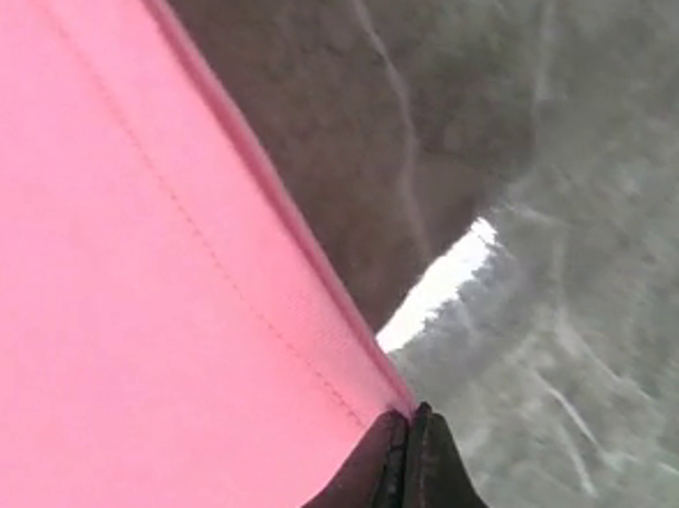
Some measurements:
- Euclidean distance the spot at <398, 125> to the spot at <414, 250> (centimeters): 3
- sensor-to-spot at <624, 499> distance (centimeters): 23
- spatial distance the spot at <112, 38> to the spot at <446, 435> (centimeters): 11
